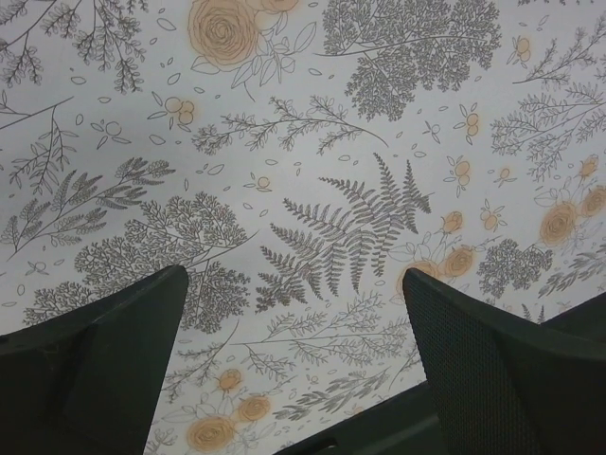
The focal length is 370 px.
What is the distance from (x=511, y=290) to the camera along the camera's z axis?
1.142 ft

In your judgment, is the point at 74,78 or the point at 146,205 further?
the point at 146,205

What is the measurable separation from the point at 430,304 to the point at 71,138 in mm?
206

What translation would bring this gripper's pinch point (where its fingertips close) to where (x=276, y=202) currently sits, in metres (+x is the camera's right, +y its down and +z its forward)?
(-0.012, -0.037, 0.105)

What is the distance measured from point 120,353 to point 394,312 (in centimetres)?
25.9

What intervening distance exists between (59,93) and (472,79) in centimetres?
26.4

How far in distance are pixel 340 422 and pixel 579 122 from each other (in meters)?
0.333

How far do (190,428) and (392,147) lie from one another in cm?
27.2

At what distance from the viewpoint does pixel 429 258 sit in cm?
30.7

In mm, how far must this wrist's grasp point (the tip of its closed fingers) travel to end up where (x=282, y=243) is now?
117

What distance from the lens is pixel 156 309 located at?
0.121 meters

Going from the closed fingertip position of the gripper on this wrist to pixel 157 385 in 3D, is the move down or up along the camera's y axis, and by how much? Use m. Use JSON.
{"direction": "down", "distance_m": 0.033}

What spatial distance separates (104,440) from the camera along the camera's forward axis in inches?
3.51

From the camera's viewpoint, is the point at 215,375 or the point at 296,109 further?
the point at 215,375

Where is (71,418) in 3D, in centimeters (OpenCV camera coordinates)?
(-4.6, 3.9, 7.6)

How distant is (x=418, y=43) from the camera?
243 millimetres

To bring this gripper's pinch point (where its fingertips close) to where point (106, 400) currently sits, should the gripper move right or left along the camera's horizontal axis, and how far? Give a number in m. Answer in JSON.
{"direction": "left", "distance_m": 0.045}

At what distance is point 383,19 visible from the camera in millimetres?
231

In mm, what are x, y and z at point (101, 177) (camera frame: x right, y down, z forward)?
(-115, -32, 219)

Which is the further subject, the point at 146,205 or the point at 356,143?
the point at 356,143

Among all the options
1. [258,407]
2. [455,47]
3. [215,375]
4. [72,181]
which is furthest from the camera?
[258,407]

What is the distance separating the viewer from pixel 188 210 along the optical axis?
240 mm

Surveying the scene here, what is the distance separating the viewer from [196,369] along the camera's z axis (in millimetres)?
283

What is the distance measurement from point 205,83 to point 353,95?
94 mm

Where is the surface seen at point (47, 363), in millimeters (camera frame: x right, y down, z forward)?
(-46, 25, 69)

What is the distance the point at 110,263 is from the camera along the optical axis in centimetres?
23.7

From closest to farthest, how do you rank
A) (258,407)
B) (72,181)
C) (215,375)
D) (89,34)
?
(89,34), (72,181), (215,375), (258,407)
